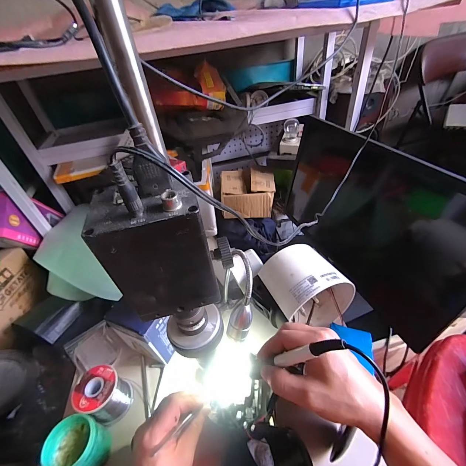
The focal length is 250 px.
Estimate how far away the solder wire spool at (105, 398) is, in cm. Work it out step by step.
Opposite edges: (78, 381), (129, 409)
Real span ~ 9.0 cm
Span in pixels = sqrt((129 - 78)**2 + (409 - 381)**2) = 58 px
Distance from the camera = focal length * real span / span in pixels = 250 * 9.0 / 58 = 38.8 cm
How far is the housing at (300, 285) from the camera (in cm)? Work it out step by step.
Opposite edges: (270, 257), (341, 320)
Real span ~ 17.0 cm
Span in pixels = sqrt((341 - 270)**2 + (320 - 257)**2) = 95 px
Distance from the camera = focal length * real span / span in pixels = 250 * 17.0 / 95 = 44.7 cm
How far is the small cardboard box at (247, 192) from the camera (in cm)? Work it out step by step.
Opposite edges: (220, 191), (275, 191)
Real span ~ 22.7 cm
Span in pixels = 275 - 220 = 55 px
Distance from the camera = focal length * real span / span in pixels = 250 * 22.7 / 55 = 103.2 cm
